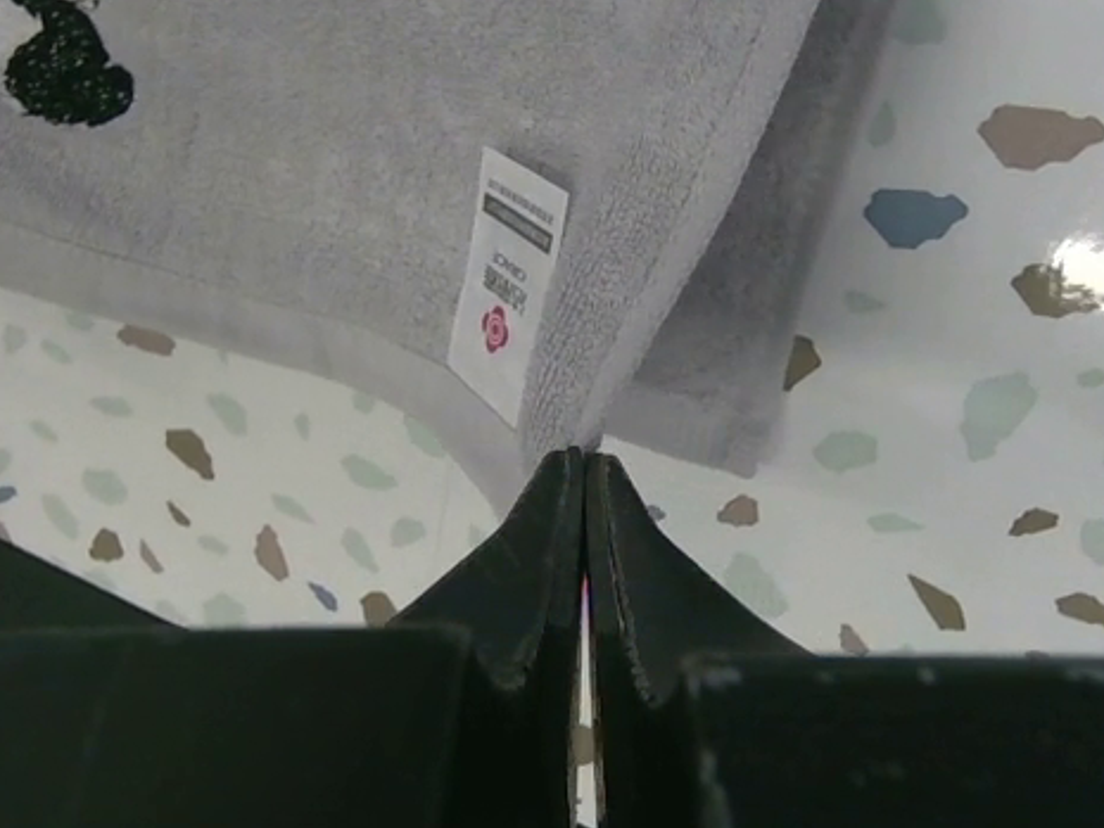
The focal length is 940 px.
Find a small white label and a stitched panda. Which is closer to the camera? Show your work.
Small white label: at (518, 207), depth ≈ 20.0 cm
Stitched panda: at (22, 46), depth ≈ 23.3 cm
Depths: 20.0 < 23.3
Answer: small white label
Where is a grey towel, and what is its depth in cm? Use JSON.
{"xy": [198, 98], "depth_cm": 22.5}
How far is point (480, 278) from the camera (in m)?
0.211
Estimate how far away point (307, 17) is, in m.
0.208
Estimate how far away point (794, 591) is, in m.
0.231
